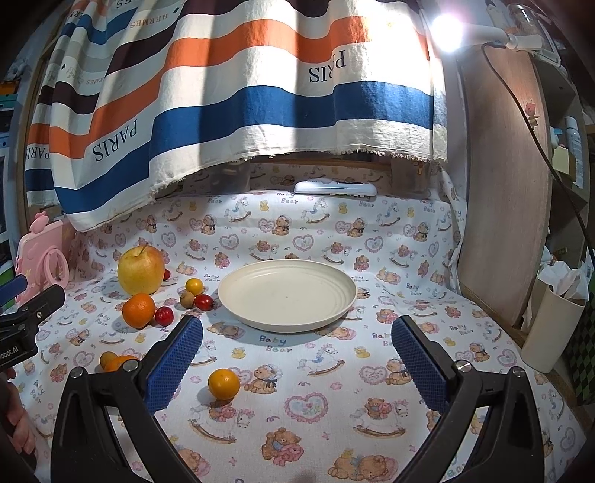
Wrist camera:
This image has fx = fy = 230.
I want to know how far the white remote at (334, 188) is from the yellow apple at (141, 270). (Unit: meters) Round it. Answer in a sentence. The distance of the white remote at (334, 188) from the yellow apple at (141, 270) is about 0.34 m.
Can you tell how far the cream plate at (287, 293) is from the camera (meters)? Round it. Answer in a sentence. From the viewpoint of this photo, the cream plate at (287, 293) is 0.34 m away.
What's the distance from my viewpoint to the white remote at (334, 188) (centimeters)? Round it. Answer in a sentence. The depth of the white remote at (334, 188) is 37 cm.
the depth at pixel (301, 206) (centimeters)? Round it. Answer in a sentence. In this image, the depth of pixel (301, 206) is roughly 37 cm.
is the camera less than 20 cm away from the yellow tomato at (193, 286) No.
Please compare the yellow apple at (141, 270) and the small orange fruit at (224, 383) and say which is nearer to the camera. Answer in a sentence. The nearer to the camera, of the yellow apple at (141, 270) and the small orange fruit at (224, 383), is the small orange fruit.
